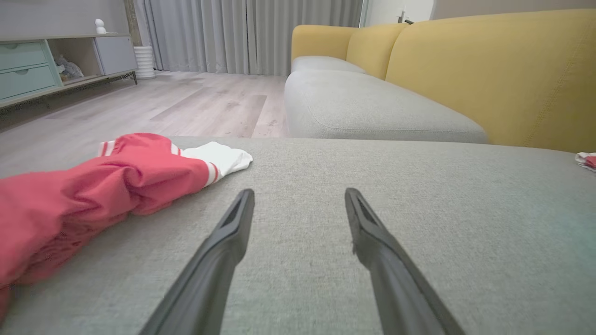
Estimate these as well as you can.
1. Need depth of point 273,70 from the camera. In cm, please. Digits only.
340
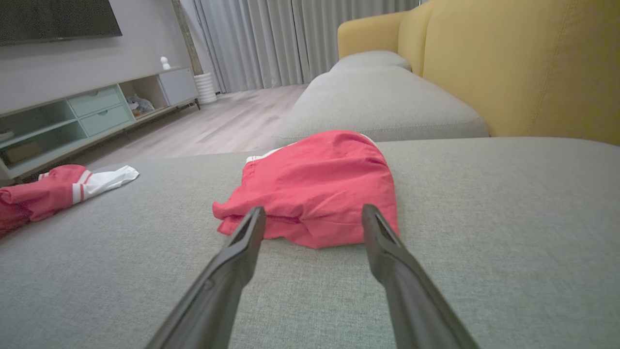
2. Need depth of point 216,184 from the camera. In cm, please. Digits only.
34
